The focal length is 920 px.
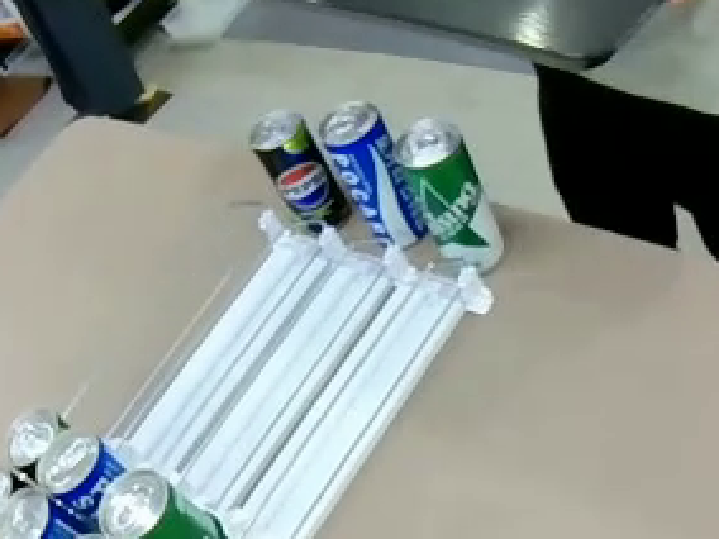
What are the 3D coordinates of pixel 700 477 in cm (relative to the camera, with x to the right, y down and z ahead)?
(22.7, 13.2, 57.2)

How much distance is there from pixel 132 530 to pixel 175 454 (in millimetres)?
210

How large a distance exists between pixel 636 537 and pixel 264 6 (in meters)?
2.79

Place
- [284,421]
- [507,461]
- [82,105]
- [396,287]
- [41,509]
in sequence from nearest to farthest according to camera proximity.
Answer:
[41,509] → [507,461] → [284,421] → [396,287] → [82,105]

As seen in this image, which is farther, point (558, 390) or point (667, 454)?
point (558, 390)

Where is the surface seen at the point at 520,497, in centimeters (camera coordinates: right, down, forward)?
(11.1, 15.4, 61.3)

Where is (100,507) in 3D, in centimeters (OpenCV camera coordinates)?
(-16.6, 14.8, 55.8)

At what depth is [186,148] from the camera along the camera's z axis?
3.432 feet

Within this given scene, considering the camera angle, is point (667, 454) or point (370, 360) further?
point (370, 360)

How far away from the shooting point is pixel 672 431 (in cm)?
60.1

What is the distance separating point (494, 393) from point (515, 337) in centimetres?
5.0

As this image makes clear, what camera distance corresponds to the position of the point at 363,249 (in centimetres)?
82.1

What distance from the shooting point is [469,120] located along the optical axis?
7.490 feet

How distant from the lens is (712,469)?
0.57m

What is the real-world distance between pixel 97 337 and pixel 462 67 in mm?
1751

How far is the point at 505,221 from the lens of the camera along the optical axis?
782mm

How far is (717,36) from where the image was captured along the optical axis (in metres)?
0.81

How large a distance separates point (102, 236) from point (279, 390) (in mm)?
361

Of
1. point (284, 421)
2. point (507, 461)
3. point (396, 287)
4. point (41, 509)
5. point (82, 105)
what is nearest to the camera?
point (41, 509)

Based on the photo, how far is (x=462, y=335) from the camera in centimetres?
72.0

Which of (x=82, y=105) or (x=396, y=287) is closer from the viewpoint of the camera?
(x=396, y=287)

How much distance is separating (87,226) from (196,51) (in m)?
2.17

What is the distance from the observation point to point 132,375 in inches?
33.04
